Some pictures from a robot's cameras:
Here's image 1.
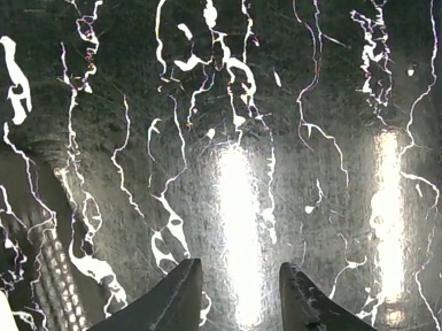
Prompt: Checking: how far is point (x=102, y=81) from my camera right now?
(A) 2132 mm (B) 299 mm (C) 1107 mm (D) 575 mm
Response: B

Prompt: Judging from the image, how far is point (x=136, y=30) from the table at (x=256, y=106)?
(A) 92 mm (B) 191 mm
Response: A

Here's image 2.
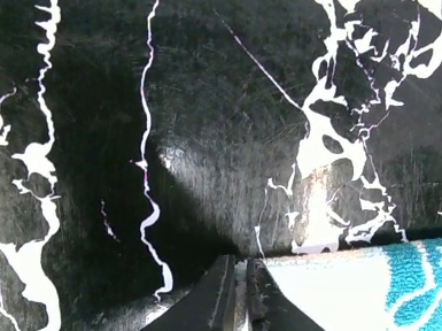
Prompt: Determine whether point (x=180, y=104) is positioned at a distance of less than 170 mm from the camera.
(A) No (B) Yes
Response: B

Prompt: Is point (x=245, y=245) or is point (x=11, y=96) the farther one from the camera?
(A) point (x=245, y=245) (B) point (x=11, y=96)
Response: A

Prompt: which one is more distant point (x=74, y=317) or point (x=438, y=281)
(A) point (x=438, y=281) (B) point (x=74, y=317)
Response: A

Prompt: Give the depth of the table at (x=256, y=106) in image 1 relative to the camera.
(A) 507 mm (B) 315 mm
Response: B

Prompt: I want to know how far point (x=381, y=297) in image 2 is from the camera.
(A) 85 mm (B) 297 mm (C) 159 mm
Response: C

